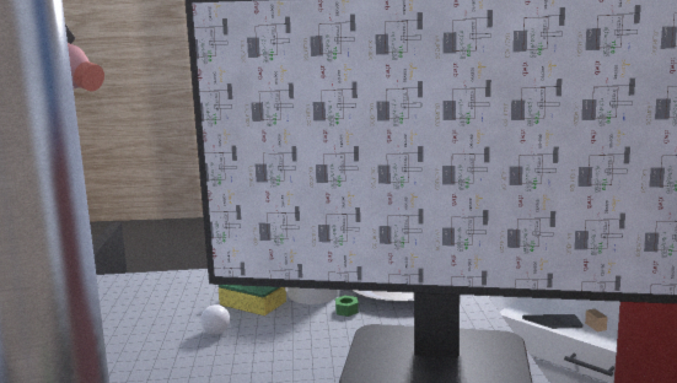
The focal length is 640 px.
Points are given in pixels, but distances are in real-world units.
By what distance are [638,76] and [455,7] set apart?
0.20 m

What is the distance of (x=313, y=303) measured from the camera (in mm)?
978

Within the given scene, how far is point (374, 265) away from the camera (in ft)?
2.52

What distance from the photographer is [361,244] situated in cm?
76.5

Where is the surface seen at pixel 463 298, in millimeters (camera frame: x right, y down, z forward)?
(190, 163, 977)

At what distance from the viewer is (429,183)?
0.73 meters

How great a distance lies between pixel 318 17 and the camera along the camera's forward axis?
2.312 ft

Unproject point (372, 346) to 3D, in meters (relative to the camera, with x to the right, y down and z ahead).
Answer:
(0.044, 0.198, 0.826)

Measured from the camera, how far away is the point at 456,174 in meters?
0.72

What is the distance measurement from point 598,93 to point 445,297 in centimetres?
29.1

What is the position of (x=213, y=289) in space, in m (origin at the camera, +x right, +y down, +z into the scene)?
(-0.202, 0.158, 1.046)

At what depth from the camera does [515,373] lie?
752mm

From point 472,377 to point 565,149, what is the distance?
0.925 feet

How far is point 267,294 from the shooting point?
940 millimetres

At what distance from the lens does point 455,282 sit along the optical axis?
757 millimetres

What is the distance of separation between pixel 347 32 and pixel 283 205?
0.22 meters
